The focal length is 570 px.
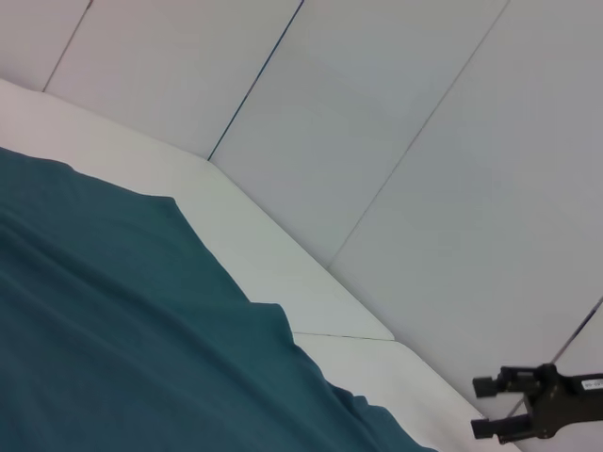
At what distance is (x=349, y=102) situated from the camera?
1.031 metres

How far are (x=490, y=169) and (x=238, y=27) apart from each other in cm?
52.1

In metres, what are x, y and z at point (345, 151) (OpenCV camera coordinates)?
(0.089, -0.141, 1.026)

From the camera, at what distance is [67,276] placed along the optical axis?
46.9 cm

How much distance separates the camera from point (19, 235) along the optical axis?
1.563ft

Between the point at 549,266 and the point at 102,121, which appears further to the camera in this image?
the point at 102,121

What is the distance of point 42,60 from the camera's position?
879mm

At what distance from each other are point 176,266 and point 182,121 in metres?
0.547

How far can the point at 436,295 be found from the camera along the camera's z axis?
35.41 inches

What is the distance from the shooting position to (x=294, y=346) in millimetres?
608

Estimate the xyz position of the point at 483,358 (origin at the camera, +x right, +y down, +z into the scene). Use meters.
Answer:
(0.276, 0.188, 0.846)

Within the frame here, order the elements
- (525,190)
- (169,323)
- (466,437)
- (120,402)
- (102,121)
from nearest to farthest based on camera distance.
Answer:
1. (120,402)
2. (169,323)
3. (466,437)
4. (525,190)
5. (102,121)

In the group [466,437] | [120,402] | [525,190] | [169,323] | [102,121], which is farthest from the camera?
[102,121]

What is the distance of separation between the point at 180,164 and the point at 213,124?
15.6 centimetres

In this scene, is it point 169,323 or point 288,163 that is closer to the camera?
point 169,323

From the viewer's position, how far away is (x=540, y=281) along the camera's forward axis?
0.815 meters

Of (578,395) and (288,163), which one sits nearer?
(578,395)

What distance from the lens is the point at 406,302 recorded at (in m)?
0.926

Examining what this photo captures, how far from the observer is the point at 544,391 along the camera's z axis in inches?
22.27

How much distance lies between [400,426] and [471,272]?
32.8 centimetres

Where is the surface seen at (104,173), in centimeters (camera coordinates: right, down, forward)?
(-25.0, -7.4, 75.5)

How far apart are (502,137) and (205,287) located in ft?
1.702

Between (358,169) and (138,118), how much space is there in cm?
40.5
